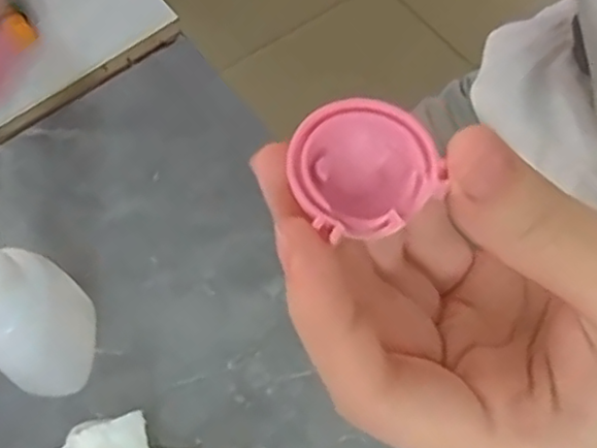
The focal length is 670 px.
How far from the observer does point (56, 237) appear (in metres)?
0.229

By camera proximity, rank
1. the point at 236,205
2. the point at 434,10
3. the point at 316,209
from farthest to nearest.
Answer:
the point at 434,10 → the point at 236,205 → the point at 316,209

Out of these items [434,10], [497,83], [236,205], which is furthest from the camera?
[434,10]

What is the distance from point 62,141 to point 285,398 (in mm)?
131

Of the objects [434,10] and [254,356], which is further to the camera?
[434,10]

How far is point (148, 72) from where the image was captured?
0.869 ft

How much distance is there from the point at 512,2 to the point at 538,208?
39.6cm

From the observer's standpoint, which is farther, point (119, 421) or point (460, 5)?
point (460, 5)

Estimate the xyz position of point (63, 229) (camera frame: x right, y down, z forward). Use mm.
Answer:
(-83, 2, 231)

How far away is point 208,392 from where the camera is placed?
0.669 feet

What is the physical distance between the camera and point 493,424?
0.138 metres

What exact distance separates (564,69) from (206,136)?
0.240m

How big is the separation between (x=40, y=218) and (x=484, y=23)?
0.372m

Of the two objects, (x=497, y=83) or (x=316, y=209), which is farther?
(x=497, y=83)

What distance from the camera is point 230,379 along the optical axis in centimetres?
20.6

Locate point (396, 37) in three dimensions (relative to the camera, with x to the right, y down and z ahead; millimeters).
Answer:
(70, -133, 490)

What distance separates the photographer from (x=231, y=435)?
0.198 metres

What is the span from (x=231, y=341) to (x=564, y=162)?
231 mm

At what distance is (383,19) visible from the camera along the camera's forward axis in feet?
1.582

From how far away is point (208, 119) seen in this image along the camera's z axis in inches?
9.87

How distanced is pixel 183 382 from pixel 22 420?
0.171 ft

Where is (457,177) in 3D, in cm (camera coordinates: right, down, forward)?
(3.1, -0.9, 13.5)

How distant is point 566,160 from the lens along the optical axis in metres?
0.362
